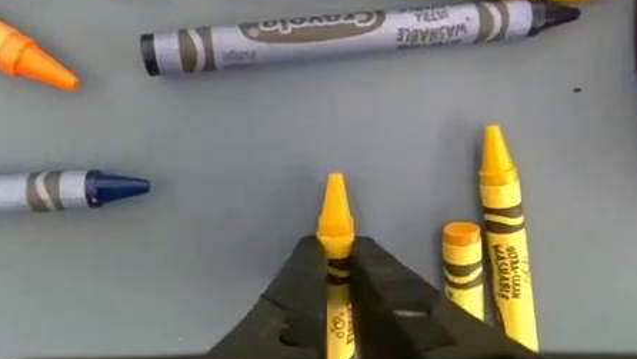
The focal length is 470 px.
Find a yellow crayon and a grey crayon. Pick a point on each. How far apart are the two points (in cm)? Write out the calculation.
Yellow crayon: pixel (500, 189), depth ≈ 10.4 cm
Grey crayon: pixel (300, 39), depth ≈ 9.1 cm
Offset in the image plane ≈ 5.4 cm
Depth offset = 10.4 − 9.1 = 1.3 cm
Total distance = √(offset in the image plane² + depth offset²) = √(5.4² + 1.3²) = 5.6 cm
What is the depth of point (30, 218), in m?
0.100
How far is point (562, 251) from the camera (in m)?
0.116
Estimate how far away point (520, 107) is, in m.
0.106
